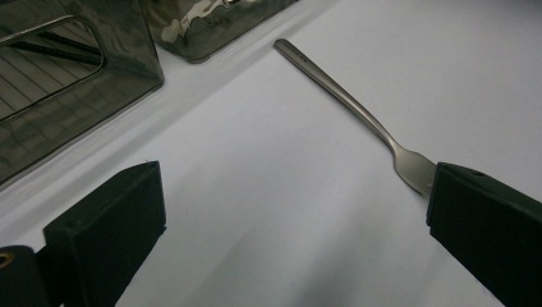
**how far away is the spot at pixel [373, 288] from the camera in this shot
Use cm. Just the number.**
11.9

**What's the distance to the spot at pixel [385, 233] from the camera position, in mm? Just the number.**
133

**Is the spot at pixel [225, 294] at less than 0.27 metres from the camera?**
yes

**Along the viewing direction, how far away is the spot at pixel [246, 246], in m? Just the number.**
0.129

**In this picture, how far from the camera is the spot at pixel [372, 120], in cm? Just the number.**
17.2

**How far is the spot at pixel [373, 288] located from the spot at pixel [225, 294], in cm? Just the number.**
6.4

